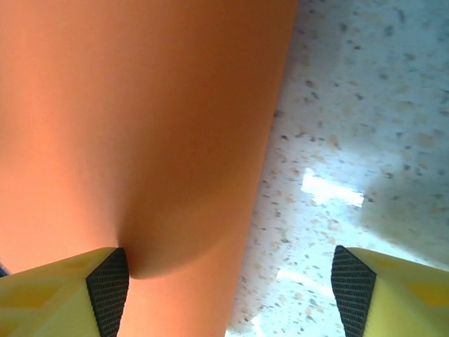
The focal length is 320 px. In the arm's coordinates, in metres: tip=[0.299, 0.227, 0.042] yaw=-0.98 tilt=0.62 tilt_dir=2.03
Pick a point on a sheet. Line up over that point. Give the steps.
Sheet: pixel (126, 92)
Where the gripper would land: (282, 208)
Offset right in the picture ~ -0.021 m
Offset up in the picture ~ 0.050 m
Picture right, in the arm's axes = (cos(yaw), sin(yaw)) = (cos(-0.98), sin(-0.98)) = (0.557, -0.830)
Picture up, in the arm's axes = (-sin(yaw), cos(yaw)) = (0.830, 0.557)
Move = offset right * picture right + offset up * picture up = -0.021 * (0.557, -0.830) + 0.050 * (0.830, 0.557) = (0.030, 0.045) m
New position = tip + move = (0.299, 0.227) + (0.030, 0.045) = (0.329, 0.272) m
Distance to move = sqrt(0.030**2 + 0.045**2) = 0.054 m
Already lined up (within 0.02 m)? 0.054 >= 0.02, so no
